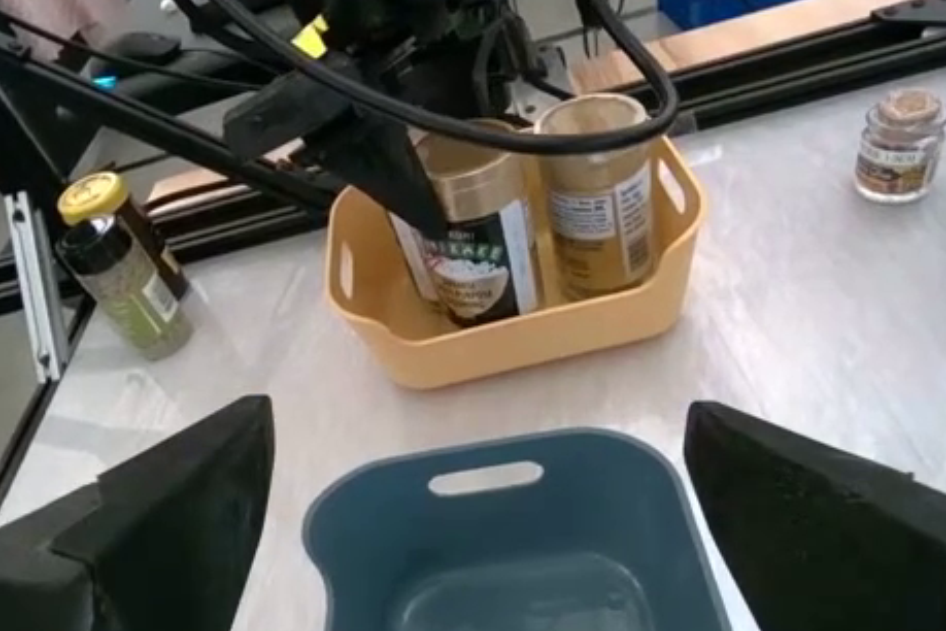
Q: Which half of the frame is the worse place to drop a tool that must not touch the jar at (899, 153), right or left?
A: right
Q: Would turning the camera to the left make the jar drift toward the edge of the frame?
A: yes
